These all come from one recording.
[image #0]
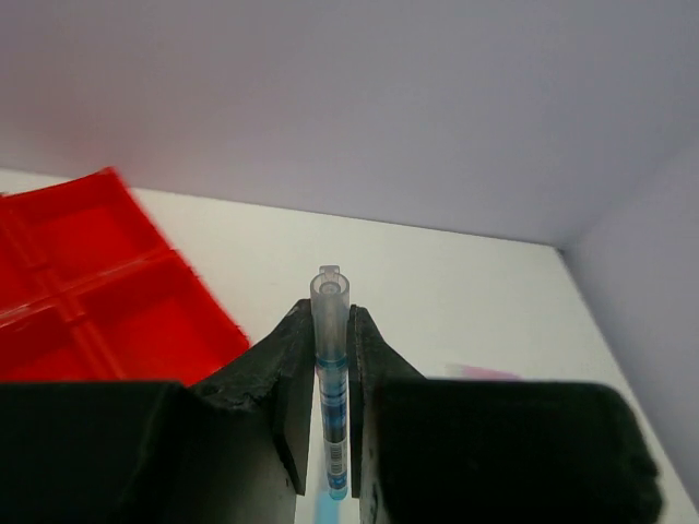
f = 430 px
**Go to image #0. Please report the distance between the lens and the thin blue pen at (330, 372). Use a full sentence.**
Relative to the camera, the thin blue pen at (330, 372) sits at a depth of 14.4 cm.

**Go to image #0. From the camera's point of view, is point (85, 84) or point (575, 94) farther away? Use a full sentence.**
Between point (575, 94) and point (85, 84), the greater distance from the camera belongs to point (575, 94).

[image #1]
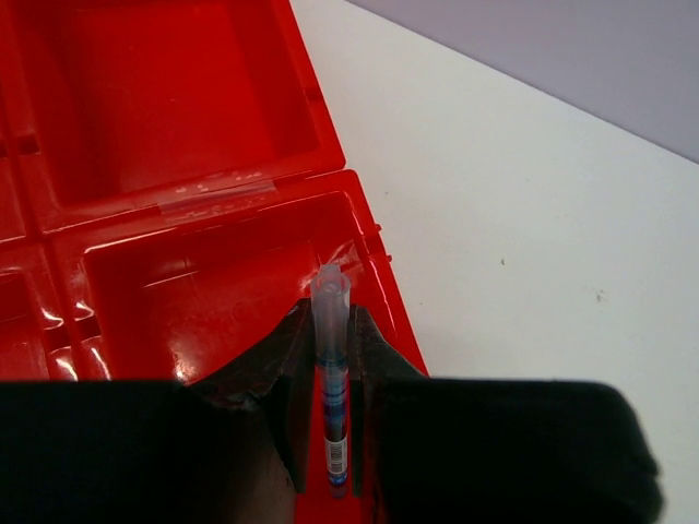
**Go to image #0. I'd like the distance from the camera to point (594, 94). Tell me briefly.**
Point (594, 94) is at a depth of 58.6 cm.

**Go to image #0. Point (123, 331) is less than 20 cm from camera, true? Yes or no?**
no

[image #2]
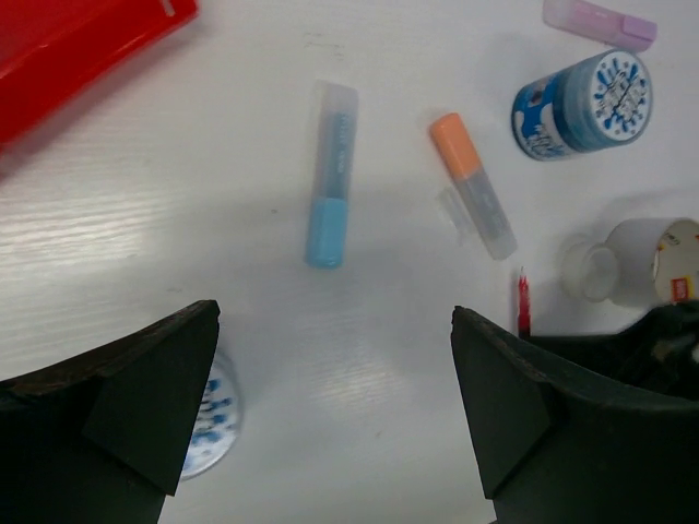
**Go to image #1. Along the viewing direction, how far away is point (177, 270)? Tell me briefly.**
Point (177, 270) is at a depth of 21.3 cm.

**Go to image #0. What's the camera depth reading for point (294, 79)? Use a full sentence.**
Judging by eye, point (294, 79) is 50.2 cm from the camera.

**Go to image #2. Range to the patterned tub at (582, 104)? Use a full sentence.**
In camera coordinates, the patterned tub at (582, 104) has a depth of 28.1 cm.

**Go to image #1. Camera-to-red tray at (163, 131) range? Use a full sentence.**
Along the camera's viewing axis, the red tray at (163, 131) is 24.1 cm out.

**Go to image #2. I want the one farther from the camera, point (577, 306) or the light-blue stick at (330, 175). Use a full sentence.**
In terms of distance to the camera, between point (577, 306) and the light-blue stick at (330, 175) the larger belongs to point (577, 306).

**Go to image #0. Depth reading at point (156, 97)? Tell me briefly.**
Point (156, 97) lies at roughly 49.4 cm from the camera.

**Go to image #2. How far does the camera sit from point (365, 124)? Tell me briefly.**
The range from the camera to point (365, 124) is 29.3 cm.

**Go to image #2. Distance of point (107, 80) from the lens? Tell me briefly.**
Point (107, 80) has a depth from the camera of 23.4 cm.

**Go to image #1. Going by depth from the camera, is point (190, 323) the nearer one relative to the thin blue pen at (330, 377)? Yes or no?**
no

